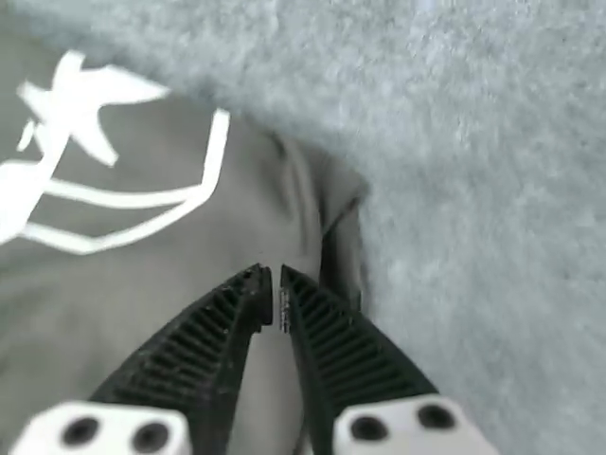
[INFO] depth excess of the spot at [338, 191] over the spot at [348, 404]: 8.0 cm
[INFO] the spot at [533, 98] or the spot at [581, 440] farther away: the spot at [581, 440]
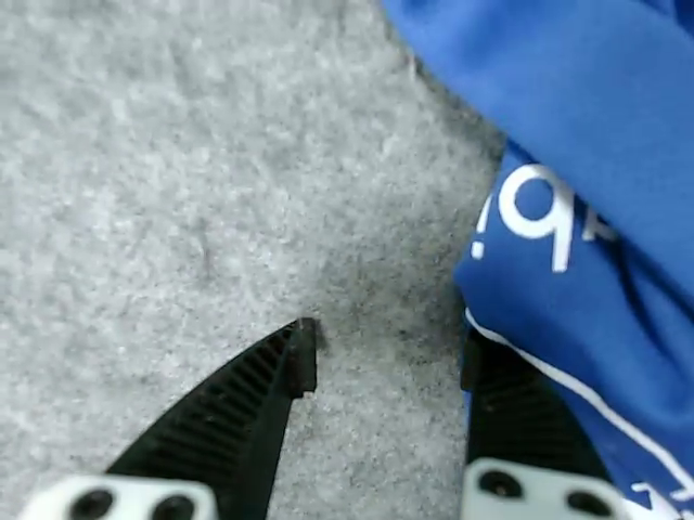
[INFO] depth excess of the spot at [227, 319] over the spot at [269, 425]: 2.6 cm
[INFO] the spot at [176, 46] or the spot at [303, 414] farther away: the spot at [303, 414]
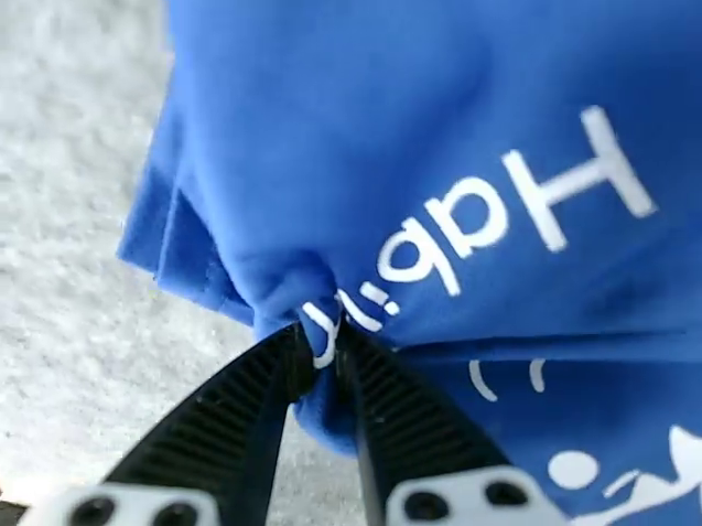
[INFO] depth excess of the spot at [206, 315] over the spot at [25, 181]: 2.8 cm
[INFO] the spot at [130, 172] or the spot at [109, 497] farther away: the spot at [130, 172]
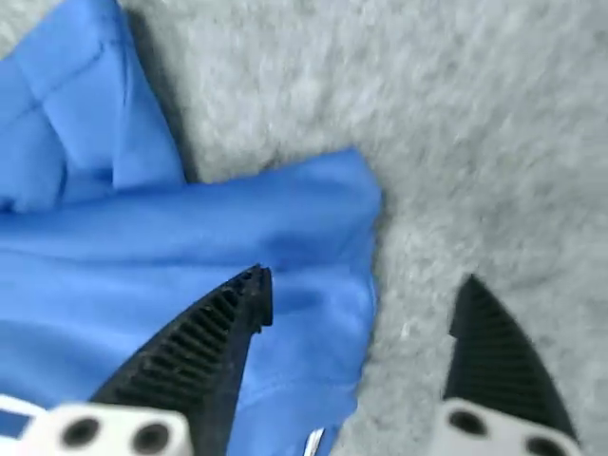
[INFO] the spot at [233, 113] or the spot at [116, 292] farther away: the spot at [116, 292]
